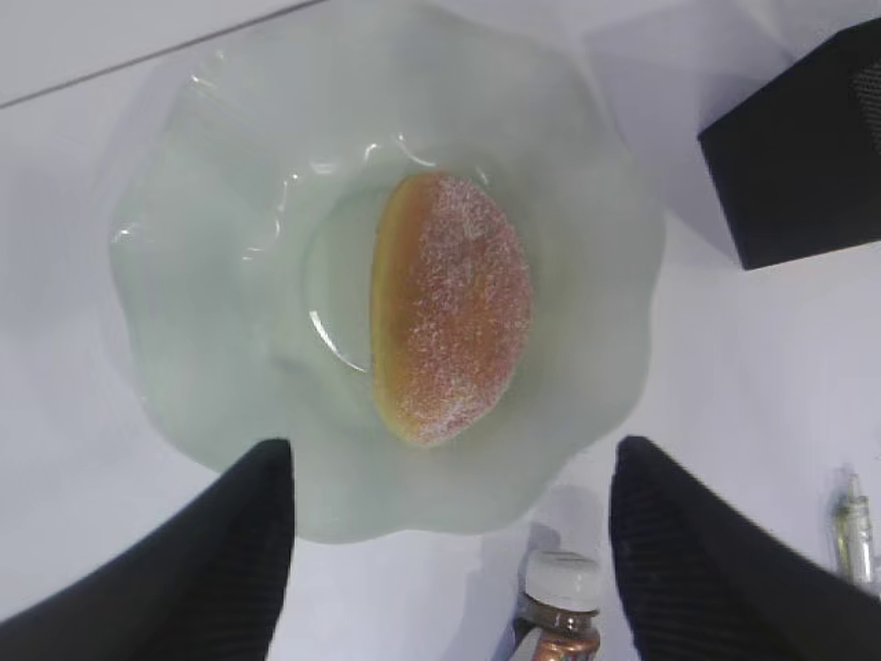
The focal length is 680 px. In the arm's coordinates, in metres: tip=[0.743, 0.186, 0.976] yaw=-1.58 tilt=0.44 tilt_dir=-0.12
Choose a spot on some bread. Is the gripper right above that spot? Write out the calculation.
Bread: at (452, 305)
Spot straight below the gripper: (430, 413)
Offset right in the picture ≈ 0.008 m
Offset up in the picture ≈ 0.042 m
Picture right, in the arm's axes = (cos(yaw), sin(yaw)) = (cos(-1.58), sin(-1.58)) = (-0.009, -1.000)
Picture up, in the arm's axes = (-sin(yaw), cos(yaw)) = (1.000, -0.009)
Move = offset right × picture right + offset up × picture up = 0.008 × (-0.009, -1.000) + 0.042 × (1.000, -0.009) = (0.042, -0.008) m
Target = tip + move = (0.743, 0.186) + (0.042, -0.008) = (0.785, 0.178) m
Distance to move = √(0.042² + (-0.008)²) = 0.043 m
Lined up (within 0.02 m)? 0.043 ≥ 0.02, so no
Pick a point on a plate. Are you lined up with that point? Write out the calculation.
Plate: at (179, 247)
Spot straight below the gripper: (430, 413)
Offset right in the picture ≈ -0.105 m
Offset up in the picture ≈ 0.067 m
Picture right, in the arm's axes = (cos(yaw), sin(yaw)) = (cos(-1.58), sin(-1.58)) = (-0.009, -1.000)
Picture up, in the arm's axes = (-sin(yaw), cos(yaw)) = (1.000, -0.009)
Move = offset right × picture right + offset up × picture up = -0.105 × (-0.009, -1.000) + 0.067 × (1.000, -0.009) = (0.068, 0.104) m
Target = tip + move = (0.743, 0.186) + (0.068, 0.104) = (0.811, 0.290) m
Distance to move = √(0.068² + 0.104²) = 0.124 m
Lined up (within 0.02 m)? 0.124 ≥ 0.02, so no
